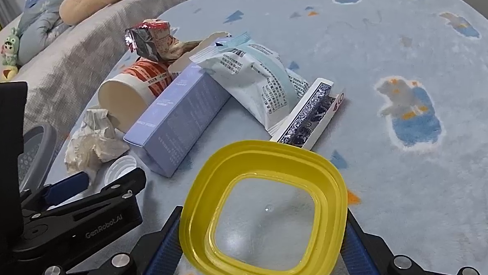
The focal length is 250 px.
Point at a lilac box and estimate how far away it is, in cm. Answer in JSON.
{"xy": [164, 135], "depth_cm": 18.7}
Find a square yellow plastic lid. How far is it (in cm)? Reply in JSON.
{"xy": [272, 161], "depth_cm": 12.9}
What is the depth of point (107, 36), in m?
0.68
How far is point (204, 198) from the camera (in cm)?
11.9
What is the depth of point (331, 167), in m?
0.12
